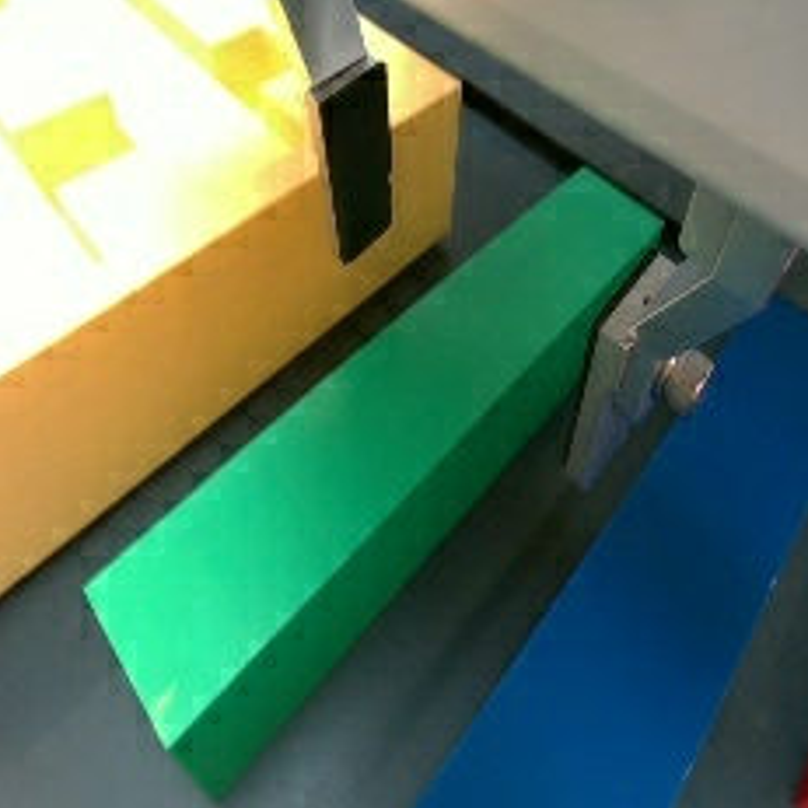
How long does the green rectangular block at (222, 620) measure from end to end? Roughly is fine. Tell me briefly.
That's around 196 mm.
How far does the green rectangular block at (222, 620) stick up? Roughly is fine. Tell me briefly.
Its top is 36 mm up.
